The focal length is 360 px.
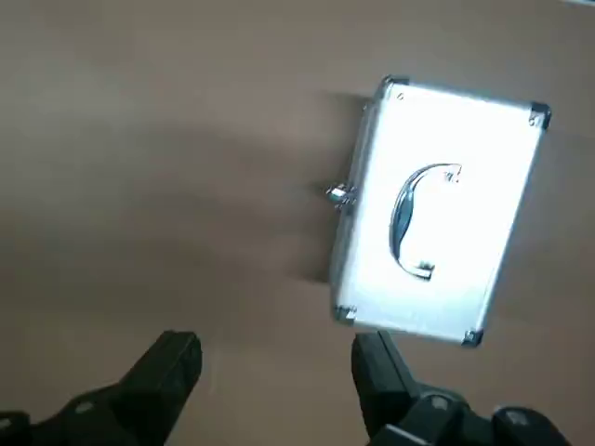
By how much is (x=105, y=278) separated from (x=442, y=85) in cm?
56.1

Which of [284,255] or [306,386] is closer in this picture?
[284,255]

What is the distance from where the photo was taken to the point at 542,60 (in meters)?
0.46

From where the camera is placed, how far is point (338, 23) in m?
0.47

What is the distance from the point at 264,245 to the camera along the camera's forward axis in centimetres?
52.6

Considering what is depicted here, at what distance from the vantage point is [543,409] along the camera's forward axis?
0.55 metres

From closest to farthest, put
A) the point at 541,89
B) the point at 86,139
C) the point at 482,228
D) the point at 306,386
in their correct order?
the point at 482,228, the point at 541,89, the point at 86,139, the point at 306,386

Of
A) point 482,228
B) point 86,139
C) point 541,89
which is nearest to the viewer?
point 482,228

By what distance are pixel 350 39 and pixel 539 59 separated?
24.4 cm

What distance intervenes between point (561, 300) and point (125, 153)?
0.66 m

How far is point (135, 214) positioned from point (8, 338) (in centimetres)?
31.0

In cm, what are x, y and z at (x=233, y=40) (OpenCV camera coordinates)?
(-8.9, -24.9, 47.6)

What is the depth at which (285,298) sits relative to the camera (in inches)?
21.22

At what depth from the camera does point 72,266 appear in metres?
0.55

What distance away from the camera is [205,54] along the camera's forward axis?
481 mm

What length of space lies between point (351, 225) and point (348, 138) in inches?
6.06

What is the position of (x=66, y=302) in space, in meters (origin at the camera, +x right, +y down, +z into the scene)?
(-0.369, 0.119, 0.563)

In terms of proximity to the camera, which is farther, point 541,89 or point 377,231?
point 541,89

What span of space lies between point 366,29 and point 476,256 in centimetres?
31.8

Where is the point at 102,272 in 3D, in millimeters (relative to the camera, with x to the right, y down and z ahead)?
(-304, 71, 550)

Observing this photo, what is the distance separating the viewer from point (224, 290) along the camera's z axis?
542 mm

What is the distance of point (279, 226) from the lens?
519mm

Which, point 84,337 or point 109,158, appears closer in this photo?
point 109,158
